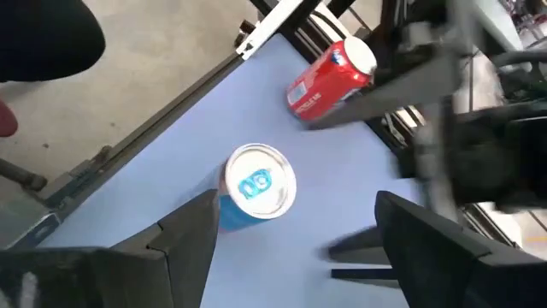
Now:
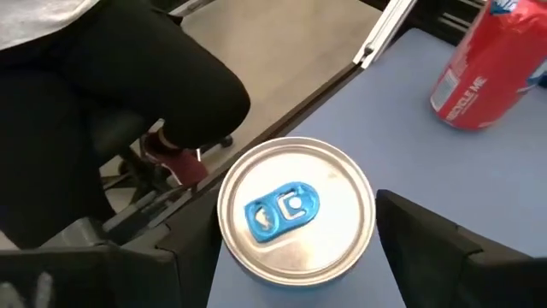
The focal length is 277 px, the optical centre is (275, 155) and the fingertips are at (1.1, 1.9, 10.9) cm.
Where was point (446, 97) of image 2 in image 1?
[298, 98]
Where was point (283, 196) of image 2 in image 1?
[257, 175]
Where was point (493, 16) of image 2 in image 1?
[331, 62]
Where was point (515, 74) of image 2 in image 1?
[335, 96]
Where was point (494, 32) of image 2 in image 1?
[330, 71]
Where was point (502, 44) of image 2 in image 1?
[332, 80]
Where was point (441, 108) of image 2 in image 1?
[293, 104]
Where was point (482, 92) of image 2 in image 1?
[318, 101]
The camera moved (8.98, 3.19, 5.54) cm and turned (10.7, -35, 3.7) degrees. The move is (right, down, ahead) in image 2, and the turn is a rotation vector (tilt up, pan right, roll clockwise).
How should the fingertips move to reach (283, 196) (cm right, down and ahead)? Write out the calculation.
Match in image 1: (257, 175)
Lens distortion: small
Without the rotation = (257, 175) rotated by (-10.7, 35, -3.7) degrees = (450, 233)
Disparity in x = 450 − 283 = 167 px
Pixels from centre = 450 − 275 = 175 px
Depth = (focal length × move right − pixels from centre × move ahead) / disparity = (277 × 8.98 − 175 × 5.54) / 167 = (2487.46 − 969.5) / 167 = 1517.96 / 167 = 9.1 cm
Right of the camera = (x − centre x) × depth / focal length = (283 − 275) × 9.1 / 277 = 0.3 cm
Down from the camera = (y − centre y) × depth / focal length = (196 − 155) × 9.1 / 277 = 1.3 cm
Offset = (right, down, depth) − fingertips = (0.3, 1.3, 9.1) − (1.1, 1.9, 10.9) = (-0.8, -0.6, -1.8) cm
If I closed now, would that point be between the fingertips? maybe
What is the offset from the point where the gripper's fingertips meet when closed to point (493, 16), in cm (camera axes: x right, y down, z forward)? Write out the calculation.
Match in image 1: (331, 62)
Lens distortion: small
Without the rotation = (331, 62) rotated by (-10.7, 35, -3.7) degrees = (547, 82)
Disparity in y = 82 − 16 = 66 px
Pixels from centre = 82 − 155 = -73 px
Depth = (focal length × move down − pixels from centre × move ahead) / disparity = (277 × 3.19 − (-73) × 5.54) / 66 = (883.63 − (-404.42)) / 66 = 1288.05 / 66 = 19.5 cm
Right of the camera ≈ 15.5 cm
Down from the camera ≈ -9.9 cm
Offset = (right, down, depth) − fingertips = (15.5, -9.9, 19.5) − (1.1, 1.9, 10.9) = (14.4, -11.8, 8.6) cm
If I closed now, would that point be between the fingertips? no
